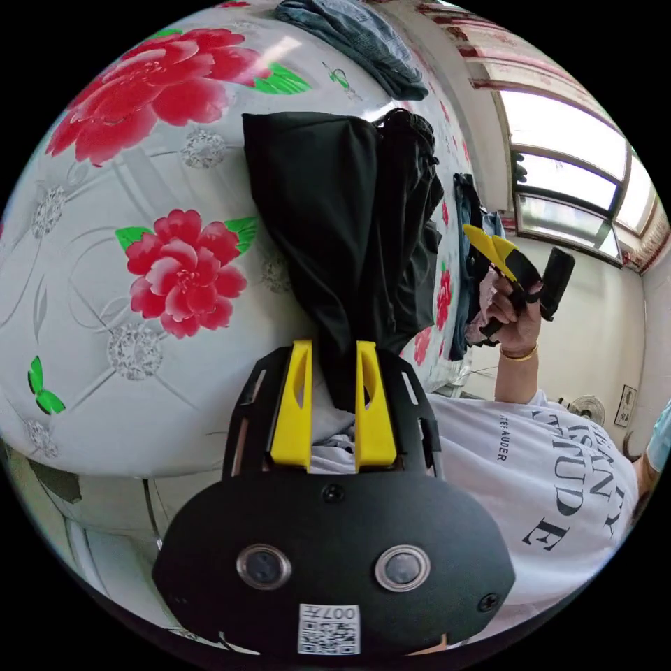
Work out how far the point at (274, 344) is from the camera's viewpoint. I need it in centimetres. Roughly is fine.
14

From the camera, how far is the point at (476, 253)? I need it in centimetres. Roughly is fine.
62

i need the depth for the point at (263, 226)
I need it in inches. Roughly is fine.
4

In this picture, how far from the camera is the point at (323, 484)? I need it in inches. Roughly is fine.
2

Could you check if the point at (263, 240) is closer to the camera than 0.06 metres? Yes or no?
no

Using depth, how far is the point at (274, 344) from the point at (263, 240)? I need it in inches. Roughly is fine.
3

